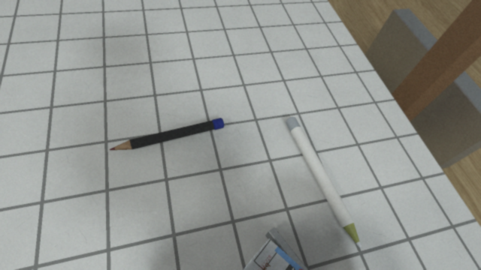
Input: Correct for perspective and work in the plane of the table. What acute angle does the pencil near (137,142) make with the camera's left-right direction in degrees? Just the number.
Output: 21
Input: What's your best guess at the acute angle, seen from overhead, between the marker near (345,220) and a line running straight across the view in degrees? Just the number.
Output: 69
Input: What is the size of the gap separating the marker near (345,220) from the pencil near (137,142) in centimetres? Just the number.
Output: 6.5
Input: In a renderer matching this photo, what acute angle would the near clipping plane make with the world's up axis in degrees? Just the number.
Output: 57
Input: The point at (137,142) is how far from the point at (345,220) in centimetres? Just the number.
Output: 19.5
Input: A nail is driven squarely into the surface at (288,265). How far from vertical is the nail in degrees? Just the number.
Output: 0
